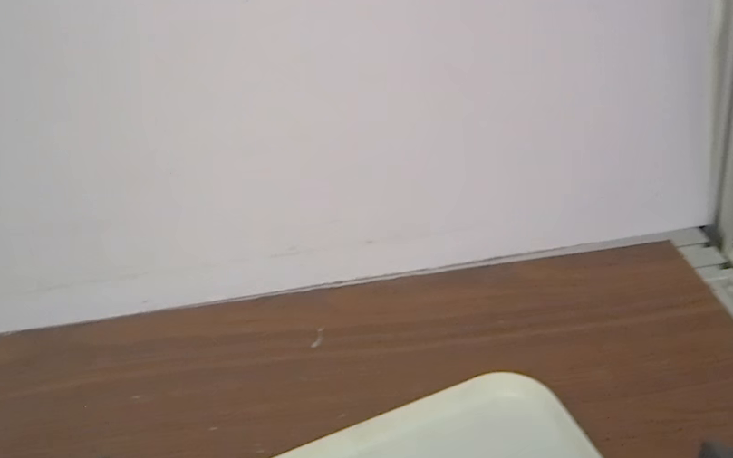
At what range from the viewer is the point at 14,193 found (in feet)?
1.567

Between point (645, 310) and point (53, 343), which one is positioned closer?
point (645, 310)

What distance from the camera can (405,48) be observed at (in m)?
0.445

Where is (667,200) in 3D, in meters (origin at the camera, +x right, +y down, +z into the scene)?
(0.264, -0.026, 0.533)

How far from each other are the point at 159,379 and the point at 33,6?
264 millimetres

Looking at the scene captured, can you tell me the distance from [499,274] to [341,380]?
0.159m

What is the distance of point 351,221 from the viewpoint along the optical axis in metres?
0.509

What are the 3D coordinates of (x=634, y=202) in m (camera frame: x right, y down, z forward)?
(0.234, -0.024, 0.530)

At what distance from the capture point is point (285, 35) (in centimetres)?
43.2

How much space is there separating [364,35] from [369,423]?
0.814 ft

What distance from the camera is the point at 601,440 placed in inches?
14.74

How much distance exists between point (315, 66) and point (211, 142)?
0.323 ft

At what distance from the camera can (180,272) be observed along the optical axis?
20.42 inches

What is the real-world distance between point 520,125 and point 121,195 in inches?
12.67

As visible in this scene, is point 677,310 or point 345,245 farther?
point 345,245

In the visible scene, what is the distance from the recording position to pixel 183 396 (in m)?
0.444

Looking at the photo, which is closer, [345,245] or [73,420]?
[73,420]

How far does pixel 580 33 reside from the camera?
17.74 inches

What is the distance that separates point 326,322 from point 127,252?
17.2 cm

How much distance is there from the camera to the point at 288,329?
0.494 metres

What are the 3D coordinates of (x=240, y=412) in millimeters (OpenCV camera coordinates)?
(-83, 111, 426)
